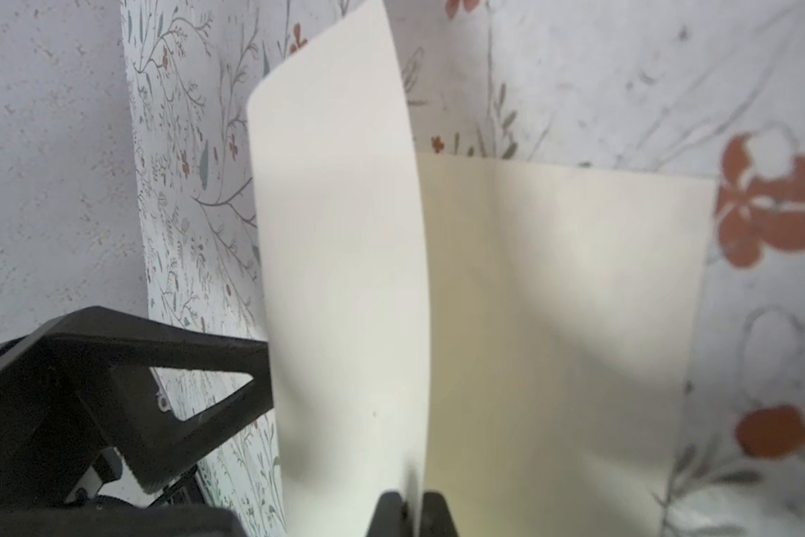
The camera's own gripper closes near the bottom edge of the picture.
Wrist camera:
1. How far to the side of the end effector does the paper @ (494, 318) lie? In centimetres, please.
It comes to 1.9 centimetres to the right.
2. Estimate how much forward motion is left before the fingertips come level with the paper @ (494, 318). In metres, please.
Something like 0.024 metres.
